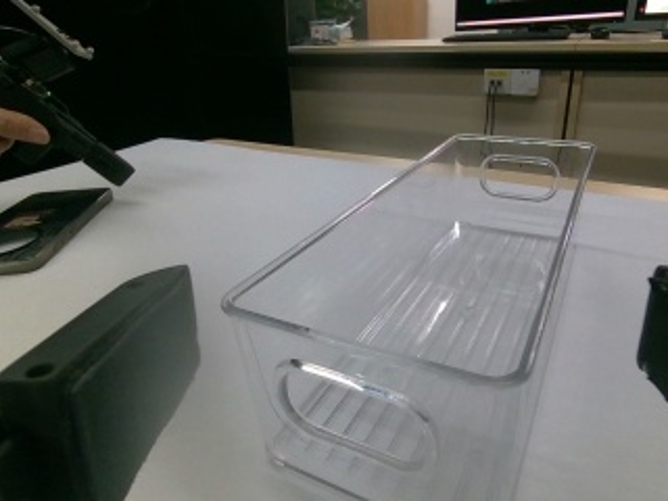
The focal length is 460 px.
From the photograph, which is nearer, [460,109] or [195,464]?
[195,464]

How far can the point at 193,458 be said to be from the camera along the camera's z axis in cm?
19.1

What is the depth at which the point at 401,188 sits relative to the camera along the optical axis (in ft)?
0.85

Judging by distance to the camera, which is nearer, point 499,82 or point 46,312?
point 46,312

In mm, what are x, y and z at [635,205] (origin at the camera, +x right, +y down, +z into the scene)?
(256, -38, 361)

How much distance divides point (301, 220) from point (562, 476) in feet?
0.94

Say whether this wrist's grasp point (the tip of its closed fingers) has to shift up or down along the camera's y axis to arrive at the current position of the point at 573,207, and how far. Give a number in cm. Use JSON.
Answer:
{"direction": "up", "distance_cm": 2.6}

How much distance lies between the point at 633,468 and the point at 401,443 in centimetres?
8.9

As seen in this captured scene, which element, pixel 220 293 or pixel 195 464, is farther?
pixel 220 293

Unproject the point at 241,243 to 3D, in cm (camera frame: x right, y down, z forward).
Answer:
(-7.3, -0.6, 36.8)

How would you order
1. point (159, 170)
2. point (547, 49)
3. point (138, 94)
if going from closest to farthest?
point (159, 170)
point (547, 49)
point (138, 94)

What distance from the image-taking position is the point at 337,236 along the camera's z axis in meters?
0.21

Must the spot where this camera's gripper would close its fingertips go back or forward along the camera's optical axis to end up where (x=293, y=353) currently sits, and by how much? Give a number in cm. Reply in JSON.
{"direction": "forward", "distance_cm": 3.4}

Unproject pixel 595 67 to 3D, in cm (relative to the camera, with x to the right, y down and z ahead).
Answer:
(71.1, -49.7, 116.3)

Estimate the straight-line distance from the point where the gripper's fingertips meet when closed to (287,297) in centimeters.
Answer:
8.1

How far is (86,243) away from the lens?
39.4cm

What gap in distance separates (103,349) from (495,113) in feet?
5.15

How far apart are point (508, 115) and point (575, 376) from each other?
1.40m

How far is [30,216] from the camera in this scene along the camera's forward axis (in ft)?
1.41

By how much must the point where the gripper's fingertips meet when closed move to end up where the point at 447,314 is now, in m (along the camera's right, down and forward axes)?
(0.048, 0.031, 0.150)

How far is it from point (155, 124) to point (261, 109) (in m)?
0.33

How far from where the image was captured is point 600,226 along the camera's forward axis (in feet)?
1.11

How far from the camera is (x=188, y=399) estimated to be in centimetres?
22.0

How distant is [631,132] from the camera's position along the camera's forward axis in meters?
1.27

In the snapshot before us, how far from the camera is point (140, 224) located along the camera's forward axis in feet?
1.39

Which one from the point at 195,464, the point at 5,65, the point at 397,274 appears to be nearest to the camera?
the point at 195,464

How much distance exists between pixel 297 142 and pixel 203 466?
1841 mm
